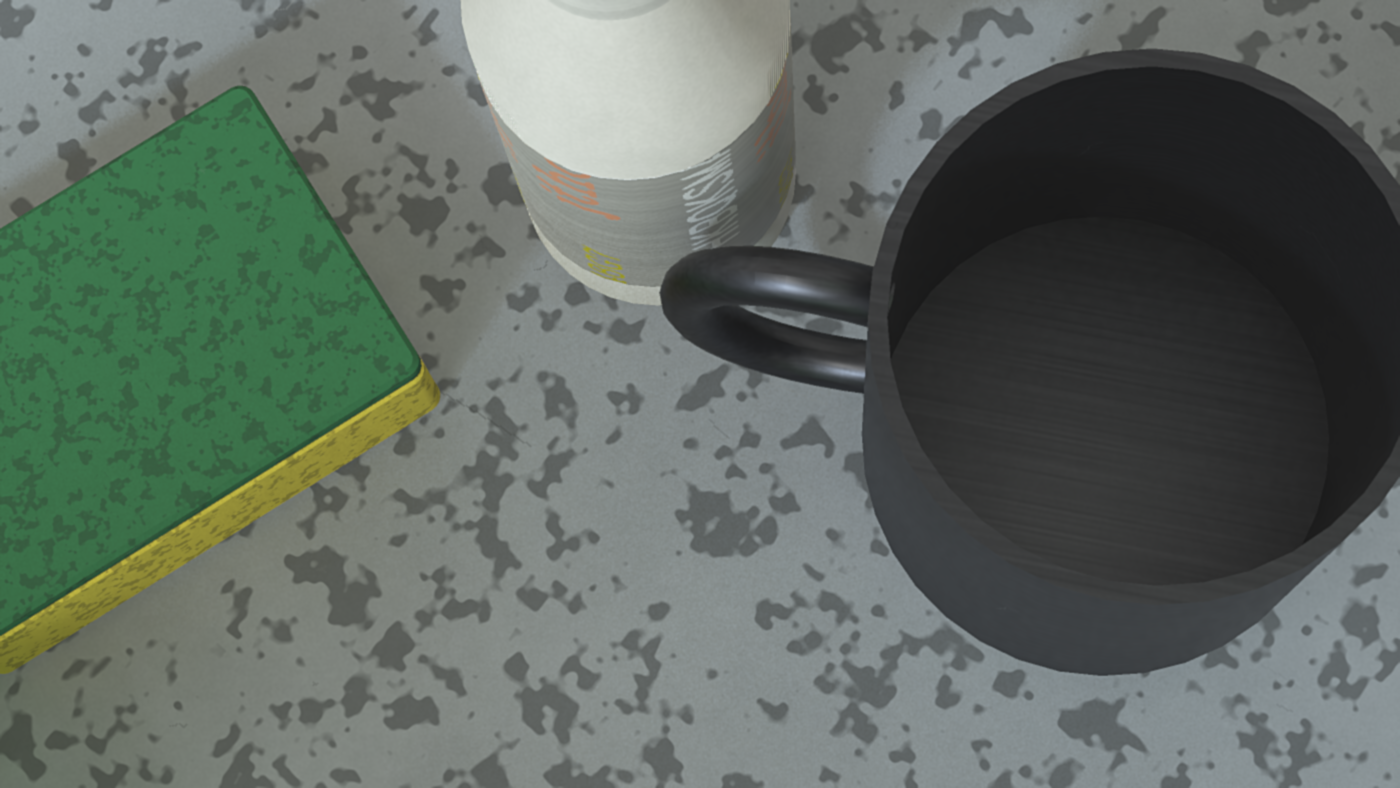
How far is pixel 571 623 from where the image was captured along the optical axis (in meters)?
0.565

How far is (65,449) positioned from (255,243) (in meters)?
0.050

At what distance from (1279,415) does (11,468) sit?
232mm

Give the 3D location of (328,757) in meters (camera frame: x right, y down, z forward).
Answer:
(-0.069, 0.067, 0.562)

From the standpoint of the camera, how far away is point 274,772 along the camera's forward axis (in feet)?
1.843

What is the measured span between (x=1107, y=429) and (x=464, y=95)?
0.457 ft

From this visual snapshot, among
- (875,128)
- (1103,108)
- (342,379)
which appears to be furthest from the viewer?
(875,128)

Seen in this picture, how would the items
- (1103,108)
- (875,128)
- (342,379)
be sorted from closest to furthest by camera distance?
(1103,108), (342,379), (875,128)

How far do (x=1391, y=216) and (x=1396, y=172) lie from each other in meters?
0.101

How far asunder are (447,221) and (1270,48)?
0.162 metres

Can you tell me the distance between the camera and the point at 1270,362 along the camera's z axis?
0.566m

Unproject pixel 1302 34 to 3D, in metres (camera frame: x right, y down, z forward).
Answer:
(0.116, -0.069, 0.583)

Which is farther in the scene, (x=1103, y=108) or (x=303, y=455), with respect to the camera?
(x=303, y=455)

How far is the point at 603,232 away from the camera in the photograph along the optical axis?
0.528m

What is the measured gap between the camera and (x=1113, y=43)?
58.4 cm

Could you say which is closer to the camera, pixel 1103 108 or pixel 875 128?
pixel 1103 108

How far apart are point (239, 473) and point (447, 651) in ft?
0.181

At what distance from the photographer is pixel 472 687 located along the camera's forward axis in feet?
1.849

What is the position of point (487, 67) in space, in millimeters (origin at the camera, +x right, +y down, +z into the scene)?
(-34, -52, 478)

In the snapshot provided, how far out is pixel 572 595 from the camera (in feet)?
1.858

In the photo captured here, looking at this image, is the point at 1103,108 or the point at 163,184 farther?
the point at 163,184

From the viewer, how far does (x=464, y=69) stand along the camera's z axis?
58.8cm

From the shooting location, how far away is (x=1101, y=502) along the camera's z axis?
1.843 ft
